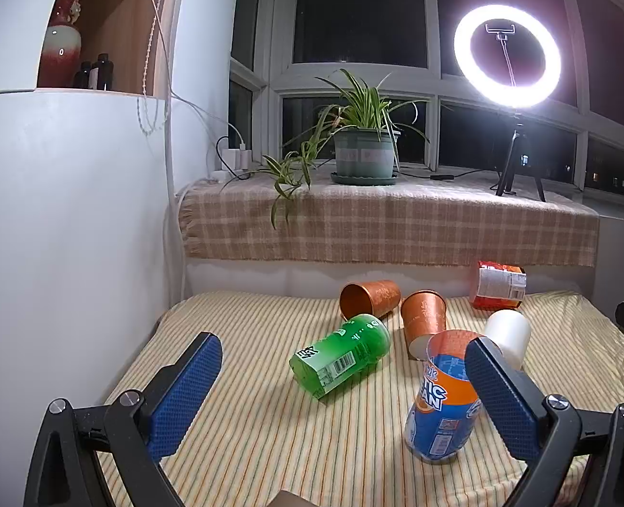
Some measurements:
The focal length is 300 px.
Input: Depth check: which is nearer the camera, the green cup seen at column 341, row 362 or the orange-and-blue cup seen at column 443, row 405?
Output: the orange-and-blue cup
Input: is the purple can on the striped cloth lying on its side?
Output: No purple can; the one on its side near the middle is green
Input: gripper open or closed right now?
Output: The gripper is open, with its two fingers spread wide apart.
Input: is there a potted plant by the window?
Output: Yes, on the sill
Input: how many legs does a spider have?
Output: Eight
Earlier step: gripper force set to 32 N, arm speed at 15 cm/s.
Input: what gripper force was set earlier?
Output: 32 N
